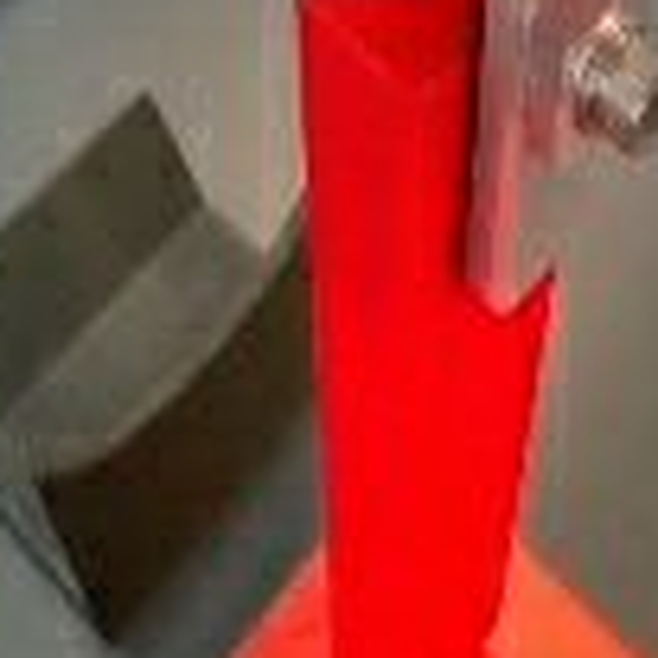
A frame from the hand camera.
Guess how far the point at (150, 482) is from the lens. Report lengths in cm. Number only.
30.4

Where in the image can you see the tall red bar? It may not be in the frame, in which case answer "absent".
(418, 405)

